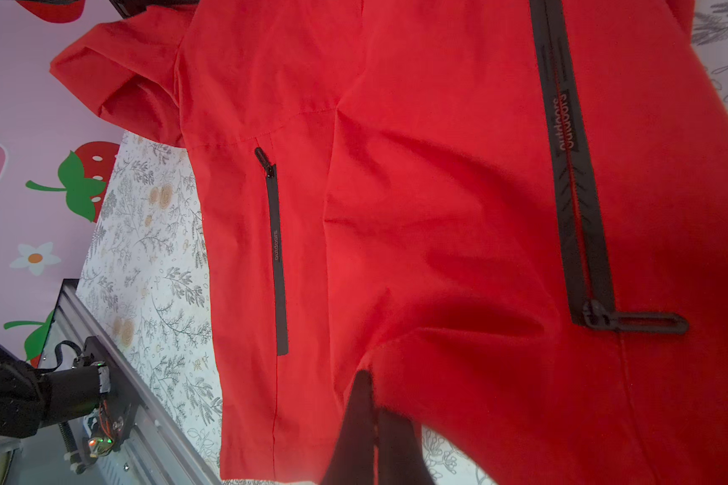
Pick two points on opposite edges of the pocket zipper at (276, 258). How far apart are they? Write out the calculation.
Physical size ≈ 16.0 cm
Edges: (264, 153), (287, 354)
Size in pixels = √((287 - 264)² + (354 - 153)²) = 202 px
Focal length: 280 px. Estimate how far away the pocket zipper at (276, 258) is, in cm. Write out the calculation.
Distance = focal length · physical size / size in pixels = 280 · 16.0 / 202 = 22.2 cm
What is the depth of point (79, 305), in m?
0.542
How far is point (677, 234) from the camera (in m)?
0.116
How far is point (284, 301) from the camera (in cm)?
22.9
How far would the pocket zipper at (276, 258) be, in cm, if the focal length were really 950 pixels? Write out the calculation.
Distance = focal length · physical size / size in pixels = 950 · 16.0 / 202 = 75.2 cm
